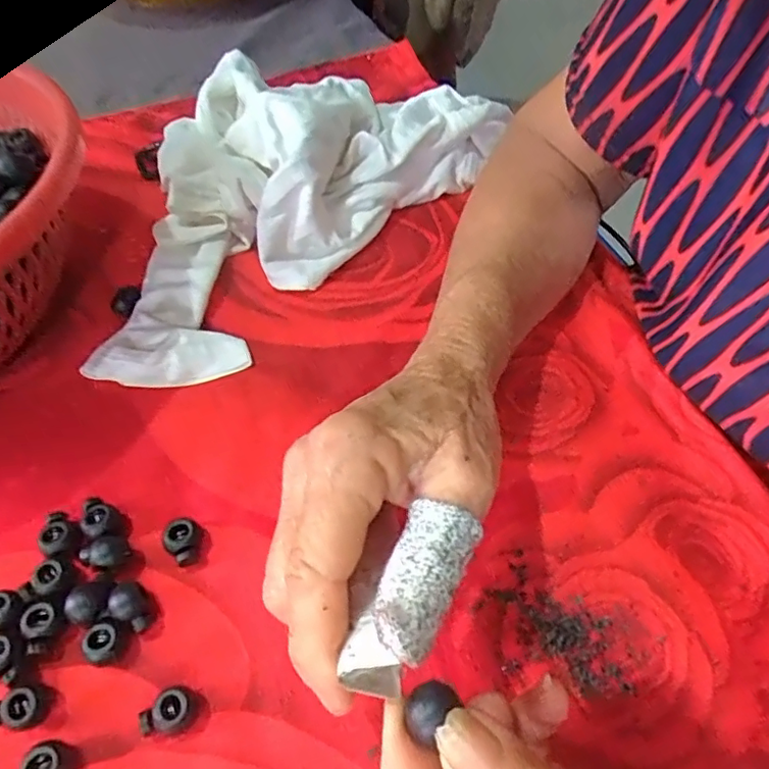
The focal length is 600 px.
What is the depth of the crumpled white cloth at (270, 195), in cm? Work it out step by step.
Edges: (239, 49), (122, 385)
Actual size ≈ 21.5 cm
Size in the image = √((239 - 122)² + (385 - 49)²) = 356 px
Distance = focal length × actual size / size in the image = 600 × 21.5 / 356 = 36.2 cm
